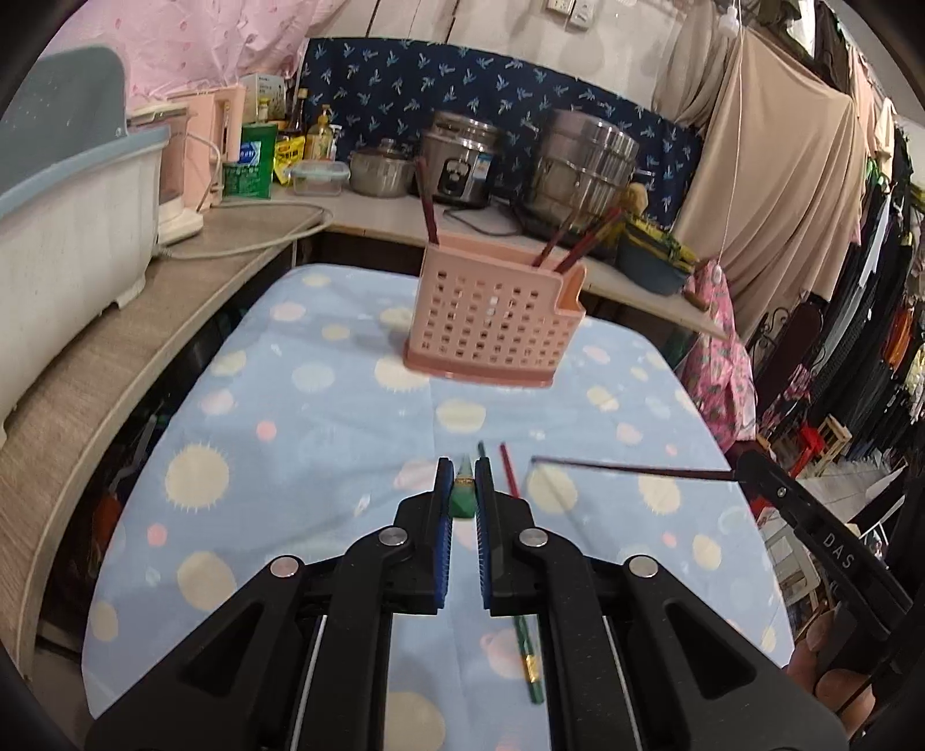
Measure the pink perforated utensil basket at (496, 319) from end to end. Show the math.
Physical size ≈ 16.2 cm
Edge pixels: (484, 382), (512, 245)
Size in pixels = √((512 - 484)² + (382 - 245)²) = 140 px
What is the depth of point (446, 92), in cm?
89.7
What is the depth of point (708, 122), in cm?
84.0
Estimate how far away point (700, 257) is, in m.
1.08
